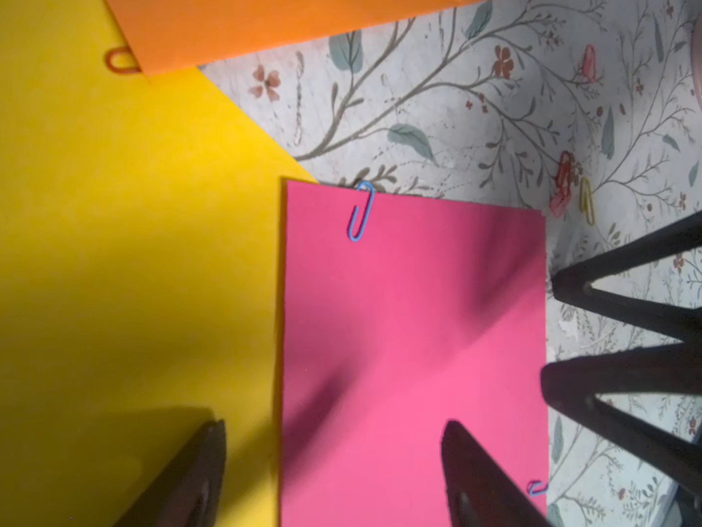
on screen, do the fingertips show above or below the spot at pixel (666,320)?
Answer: below
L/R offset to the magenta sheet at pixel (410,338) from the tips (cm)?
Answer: right: 3.2
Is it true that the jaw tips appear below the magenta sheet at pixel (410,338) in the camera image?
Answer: yes
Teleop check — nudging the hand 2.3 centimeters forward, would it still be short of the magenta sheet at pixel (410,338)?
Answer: yes
